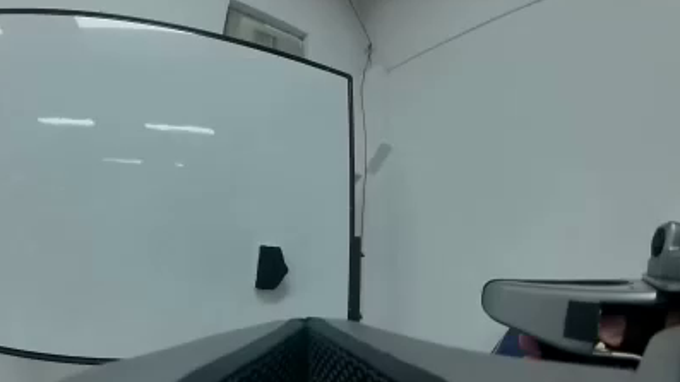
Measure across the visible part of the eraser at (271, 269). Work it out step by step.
Physical size ≈ 11.5 cm
Edges: (271, 245), (271, 290)
Apparent size = 290 − 245 = 45 px
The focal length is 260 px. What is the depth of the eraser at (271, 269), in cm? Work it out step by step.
Depth = focal length × physical size / apparent size = 260 × 11.5 / 45 = 66.4 cm
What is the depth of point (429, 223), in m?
1.204
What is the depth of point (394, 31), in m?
1.481
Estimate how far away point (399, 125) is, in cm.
140.3
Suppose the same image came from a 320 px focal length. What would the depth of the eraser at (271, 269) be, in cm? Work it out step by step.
Depth = focal length × physical size / apparent size = 320 × 11.5 / 45 = 81.8 cm
